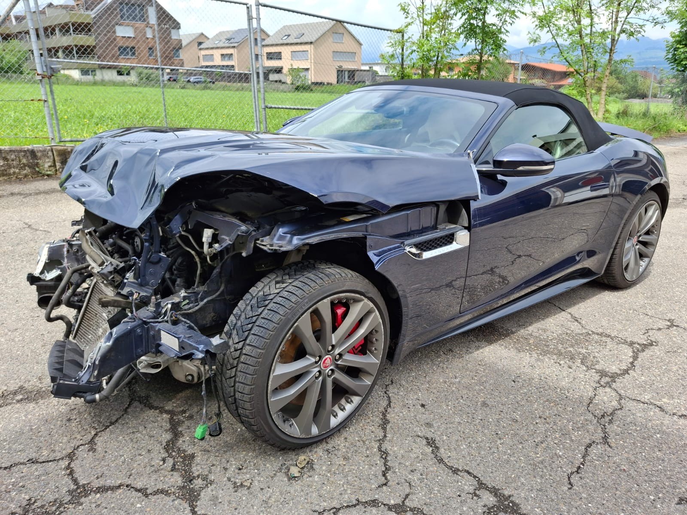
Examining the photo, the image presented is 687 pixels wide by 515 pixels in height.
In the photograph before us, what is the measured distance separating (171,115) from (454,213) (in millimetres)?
7893

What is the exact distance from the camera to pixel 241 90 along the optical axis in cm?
848

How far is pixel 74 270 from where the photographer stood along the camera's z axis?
249 centimetres

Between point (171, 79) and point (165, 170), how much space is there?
23.0ft

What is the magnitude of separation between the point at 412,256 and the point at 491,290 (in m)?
0.73

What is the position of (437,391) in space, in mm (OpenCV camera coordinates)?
(474, 673, 2695)

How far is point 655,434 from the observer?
2.43 meters

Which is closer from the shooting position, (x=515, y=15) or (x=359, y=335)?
(x=359, y=335)

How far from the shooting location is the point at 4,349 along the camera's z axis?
9.48 feet

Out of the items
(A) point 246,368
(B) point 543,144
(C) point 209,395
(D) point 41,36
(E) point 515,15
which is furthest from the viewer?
(E) point 515,15

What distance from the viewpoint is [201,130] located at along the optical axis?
107 inches

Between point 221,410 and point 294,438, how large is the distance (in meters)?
0.46

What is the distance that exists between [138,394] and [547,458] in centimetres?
186

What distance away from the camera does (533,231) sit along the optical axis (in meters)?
2.95

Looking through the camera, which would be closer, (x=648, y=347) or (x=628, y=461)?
(x=628, y=461)

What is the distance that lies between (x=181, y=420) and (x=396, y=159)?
147 cm

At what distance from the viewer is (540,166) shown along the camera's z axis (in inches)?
102

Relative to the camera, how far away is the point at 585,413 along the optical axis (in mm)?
2570

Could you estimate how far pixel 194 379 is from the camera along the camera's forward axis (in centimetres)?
206

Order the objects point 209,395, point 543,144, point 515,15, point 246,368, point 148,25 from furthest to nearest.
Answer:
1. point 515,15
2. point 148,25
3. point 543,144
4. point 209,395
5. point 246,368

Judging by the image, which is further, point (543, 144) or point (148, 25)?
point (148, 25)

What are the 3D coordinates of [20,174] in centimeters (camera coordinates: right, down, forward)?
(-409, -106, 678)

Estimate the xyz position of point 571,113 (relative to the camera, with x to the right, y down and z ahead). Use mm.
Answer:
(1451, -915, 3412)
